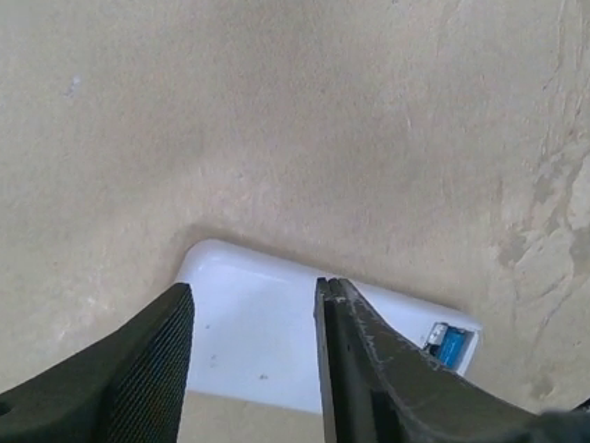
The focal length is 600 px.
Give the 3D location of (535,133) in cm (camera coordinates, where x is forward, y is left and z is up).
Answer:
(25.4, -10.3, 3.8)

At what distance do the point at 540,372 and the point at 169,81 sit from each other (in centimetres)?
22.5

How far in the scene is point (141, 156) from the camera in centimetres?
20.4

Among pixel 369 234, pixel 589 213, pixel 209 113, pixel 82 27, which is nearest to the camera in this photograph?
pixel 82 27

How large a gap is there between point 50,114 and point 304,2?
0.306 ft

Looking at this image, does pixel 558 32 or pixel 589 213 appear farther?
pixel 589 213

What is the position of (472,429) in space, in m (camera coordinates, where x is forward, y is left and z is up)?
(0.064, -0.019, -0.022)

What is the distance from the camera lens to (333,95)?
21.9 centimetres

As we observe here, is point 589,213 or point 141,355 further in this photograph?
point 589,213

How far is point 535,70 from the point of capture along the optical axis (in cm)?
24.4

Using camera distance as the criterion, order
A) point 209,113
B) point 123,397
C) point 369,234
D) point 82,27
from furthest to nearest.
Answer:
point 369,234 → point 209,113 → point 82,27 → point 123,397

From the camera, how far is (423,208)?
0.246 metres

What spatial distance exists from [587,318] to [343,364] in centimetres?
23.5

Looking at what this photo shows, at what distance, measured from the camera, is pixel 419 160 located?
0.785ft

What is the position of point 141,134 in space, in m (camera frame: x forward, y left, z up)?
(0.201, 0.052, 0.030)

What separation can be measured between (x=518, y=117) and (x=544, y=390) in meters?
0.141

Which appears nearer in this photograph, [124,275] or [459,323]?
[124,275]

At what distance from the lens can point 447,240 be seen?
25.5 cm

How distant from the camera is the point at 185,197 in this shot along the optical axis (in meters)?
0.213

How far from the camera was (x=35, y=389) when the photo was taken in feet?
0.271

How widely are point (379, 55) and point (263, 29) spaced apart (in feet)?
0.150

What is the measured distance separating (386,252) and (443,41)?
8.7cm

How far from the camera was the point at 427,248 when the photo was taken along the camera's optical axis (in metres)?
0.253
